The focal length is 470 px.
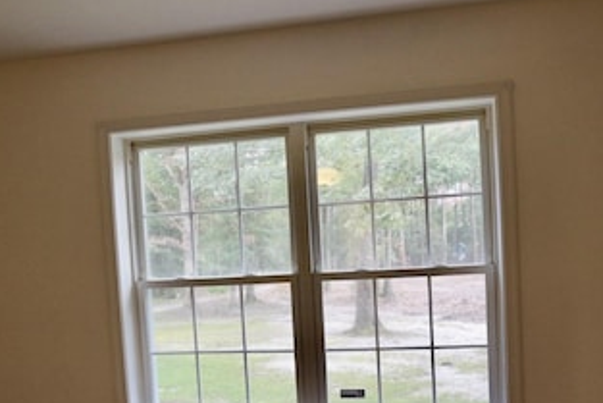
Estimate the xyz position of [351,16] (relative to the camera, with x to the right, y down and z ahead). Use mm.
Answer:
(231, -768, 2134)

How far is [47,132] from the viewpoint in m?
2.42

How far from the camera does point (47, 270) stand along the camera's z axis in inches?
92.3

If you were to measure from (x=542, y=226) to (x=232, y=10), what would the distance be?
1553 millimetres

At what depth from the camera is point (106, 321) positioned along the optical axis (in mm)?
2260

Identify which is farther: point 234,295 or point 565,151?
point 234,295

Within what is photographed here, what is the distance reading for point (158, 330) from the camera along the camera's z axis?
2.34 meters

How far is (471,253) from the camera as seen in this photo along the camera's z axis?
204 centimetres

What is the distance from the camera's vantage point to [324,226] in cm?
220

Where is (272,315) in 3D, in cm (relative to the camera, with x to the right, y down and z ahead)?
(-13, 57, 221)

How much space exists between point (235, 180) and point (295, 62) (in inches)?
23.8

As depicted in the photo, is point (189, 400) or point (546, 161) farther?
point (189, 400)

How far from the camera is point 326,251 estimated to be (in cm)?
219

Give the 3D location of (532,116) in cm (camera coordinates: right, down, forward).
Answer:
(97, -33, 194)

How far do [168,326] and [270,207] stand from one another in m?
0.80

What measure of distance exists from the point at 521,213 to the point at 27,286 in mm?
2341

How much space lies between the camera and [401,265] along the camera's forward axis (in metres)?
2.09

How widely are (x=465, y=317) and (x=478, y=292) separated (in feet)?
0.42

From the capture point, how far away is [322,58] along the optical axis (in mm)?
2171

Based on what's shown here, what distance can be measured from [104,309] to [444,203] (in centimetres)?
169
